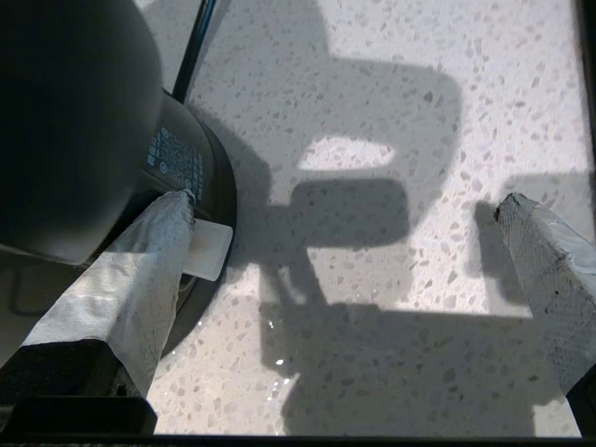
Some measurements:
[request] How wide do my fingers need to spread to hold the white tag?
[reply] 0.4 inches
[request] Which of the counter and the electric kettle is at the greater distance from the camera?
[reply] The counter
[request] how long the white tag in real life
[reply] 0.7 inches
